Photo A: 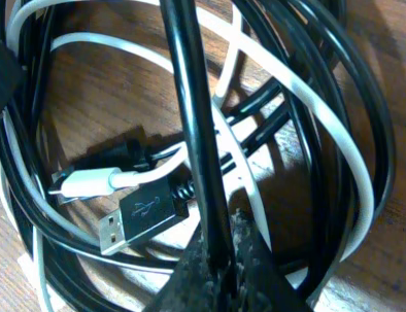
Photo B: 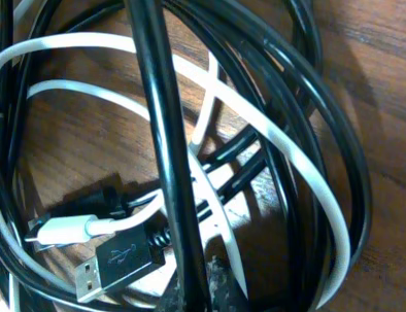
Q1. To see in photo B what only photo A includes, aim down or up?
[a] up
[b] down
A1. b

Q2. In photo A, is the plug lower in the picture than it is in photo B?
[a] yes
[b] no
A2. b

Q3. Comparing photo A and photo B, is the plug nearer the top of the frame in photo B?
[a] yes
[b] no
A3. b

